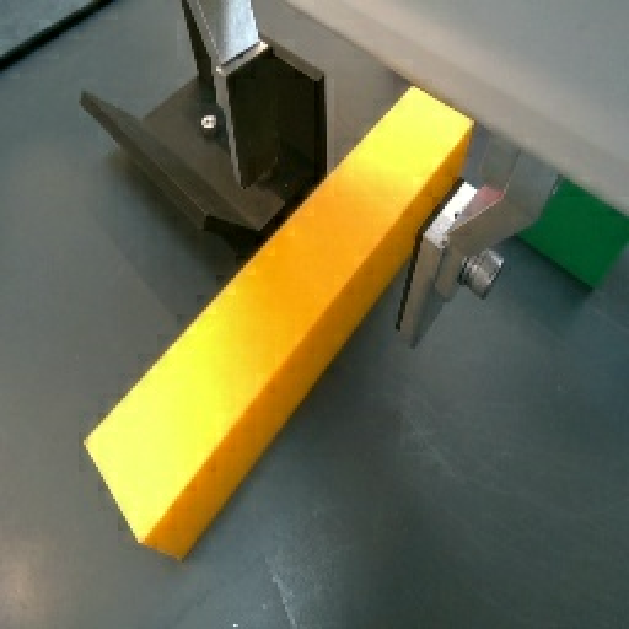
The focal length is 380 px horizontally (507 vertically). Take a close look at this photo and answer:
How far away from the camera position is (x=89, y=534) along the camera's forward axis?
0.517ft

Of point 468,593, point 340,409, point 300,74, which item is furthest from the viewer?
point 300,74

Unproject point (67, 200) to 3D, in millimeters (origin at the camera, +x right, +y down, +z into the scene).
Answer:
(-153, -55, 242)

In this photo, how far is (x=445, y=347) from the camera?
0.181 metres

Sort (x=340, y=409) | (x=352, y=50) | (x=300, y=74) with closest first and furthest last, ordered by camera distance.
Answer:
(x=340, y=409), (x=300, y=74), (x=352, y=50)

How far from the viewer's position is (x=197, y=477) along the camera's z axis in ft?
0.426

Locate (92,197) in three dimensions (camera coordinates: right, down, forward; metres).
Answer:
(-0.137, -0.056, 0.241)

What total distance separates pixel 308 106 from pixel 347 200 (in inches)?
2.30

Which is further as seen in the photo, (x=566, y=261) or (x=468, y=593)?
(x=566, y=261)

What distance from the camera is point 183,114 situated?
0.848ft

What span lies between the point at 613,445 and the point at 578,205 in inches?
3.17

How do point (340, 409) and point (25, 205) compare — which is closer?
point (340, 409)

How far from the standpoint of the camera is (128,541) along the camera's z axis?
0.155 m

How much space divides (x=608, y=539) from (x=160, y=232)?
9.35 inches

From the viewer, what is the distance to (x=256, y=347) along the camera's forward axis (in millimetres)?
146

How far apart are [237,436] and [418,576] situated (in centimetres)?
7.9

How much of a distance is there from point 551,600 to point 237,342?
0.135 m

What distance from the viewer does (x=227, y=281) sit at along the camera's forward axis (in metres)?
0.206

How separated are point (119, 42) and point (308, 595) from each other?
0.344m

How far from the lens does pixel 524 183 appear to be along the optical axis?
0.273 ft

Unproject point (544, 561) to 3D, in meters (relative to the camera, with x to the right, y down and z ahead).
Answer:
(0.089, 0.069, 0.142)

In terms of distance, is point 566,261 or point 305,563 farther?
point 566,261

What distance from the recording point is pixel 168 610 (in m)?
0.144
